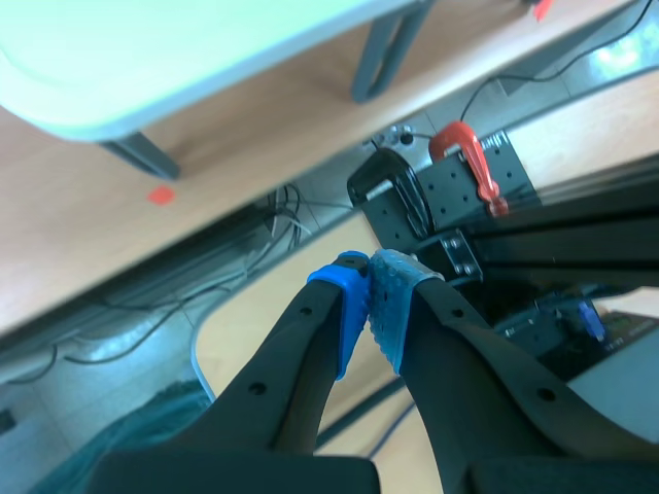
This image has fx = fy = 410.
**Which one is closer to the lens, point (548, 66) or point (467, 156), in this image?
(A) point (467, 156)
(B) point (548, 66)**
(A) point (467, 156)

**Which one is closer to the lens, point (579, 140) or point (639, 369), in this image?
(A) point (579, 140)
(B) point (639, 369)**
(B) point (639, 369)

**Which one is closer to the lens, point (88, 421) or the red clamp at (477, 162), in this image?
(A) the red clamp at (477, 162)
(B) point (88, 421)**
(A) the red clamp at (477, 162)

